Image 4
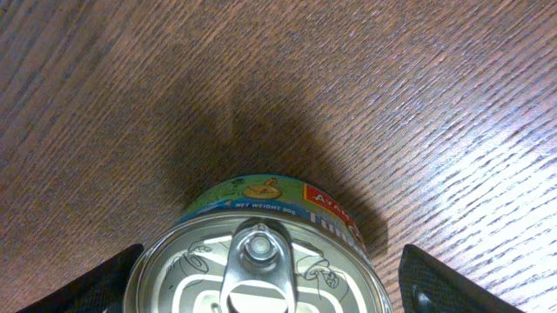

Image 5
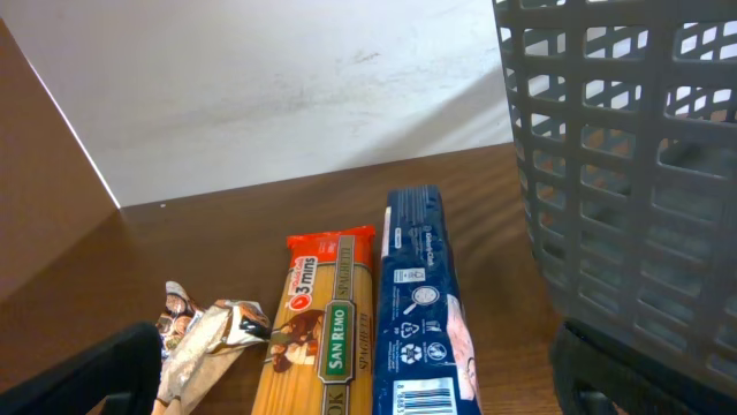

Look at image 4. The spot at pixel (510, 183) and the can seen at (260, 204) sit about 0.08 m from each other.
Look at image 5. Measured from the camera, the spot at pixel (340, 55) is 0.55 m away.
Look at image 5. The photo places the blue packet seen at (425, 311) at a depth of 0.23 m.
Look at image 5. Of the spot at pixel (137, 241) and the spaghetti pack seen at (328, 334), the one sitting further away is the spot at pixel (137, 241).
